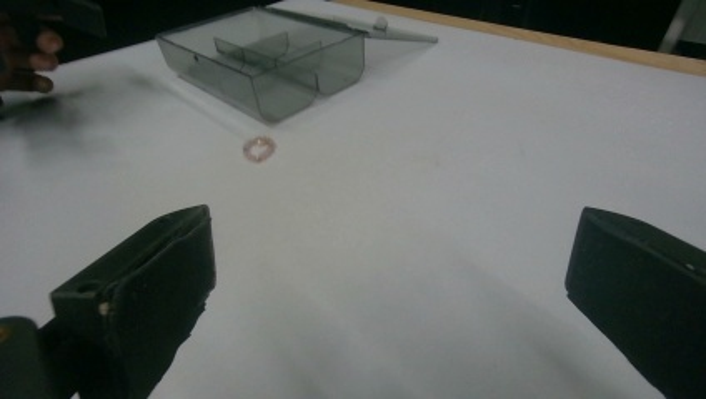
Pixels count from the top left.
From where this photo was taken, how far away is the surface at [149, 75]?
40.4 cm
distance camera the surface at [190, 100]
35.0 cm
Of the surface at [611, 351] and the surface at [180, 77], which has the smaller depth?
The surface at [611, 351]
